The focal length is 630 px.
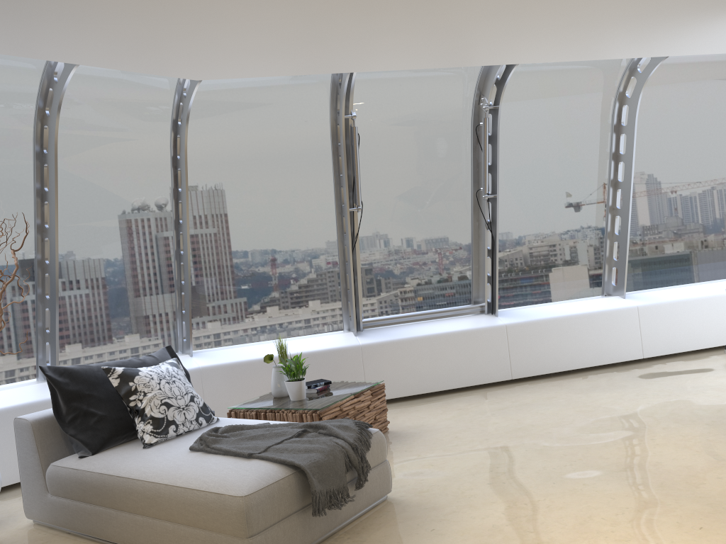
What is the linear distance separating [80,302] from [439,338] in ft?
11.1

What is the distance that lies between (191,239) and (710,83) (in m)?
5.75

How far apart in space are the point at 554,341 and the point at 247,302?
3217mm

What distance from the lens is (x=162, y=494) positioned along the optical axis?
3134mm

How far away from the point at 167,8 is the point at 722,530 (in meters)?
3.80

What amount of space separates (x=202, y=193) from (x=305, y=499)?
3644mm

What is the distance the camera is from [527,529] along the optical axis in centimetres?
309

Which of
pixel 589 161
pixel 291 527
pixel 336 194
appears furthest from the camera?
pixel 589 161

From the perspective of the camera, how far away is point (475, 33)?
4366 mm

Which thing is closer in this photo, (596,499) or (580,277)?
(596,499)

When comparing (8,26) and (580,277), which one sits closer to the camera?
(8,26)

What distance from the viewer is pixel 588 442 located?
14.2 feet

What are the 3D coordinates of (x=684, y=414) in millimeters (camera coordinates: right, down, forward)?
(2416, 1074, 4725)

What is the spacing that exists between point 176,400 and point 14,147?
2517mm

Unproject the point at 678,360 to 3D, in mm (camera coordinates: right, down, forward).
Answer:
(3376, 953, 6735)

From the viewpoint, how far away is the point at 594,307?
6.82 metres

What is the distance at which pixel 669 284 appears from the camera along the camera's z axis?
7.48 meters

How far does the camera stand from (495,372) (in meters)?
6.47

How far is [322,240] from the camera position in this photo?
20.9ft

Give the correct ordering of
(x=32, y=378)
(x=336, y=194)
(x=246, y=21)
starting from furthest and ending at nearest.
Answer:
(x=336, y=194)
(x=32, y=378)
(x=246, y=21)

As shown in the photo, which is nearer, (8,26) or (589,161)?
(8,26)

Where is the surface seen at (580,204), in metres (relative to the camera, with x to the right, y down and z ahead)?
(2.39, -0.75, 6.92)

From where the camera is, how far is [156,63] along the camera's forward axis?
4229 mm
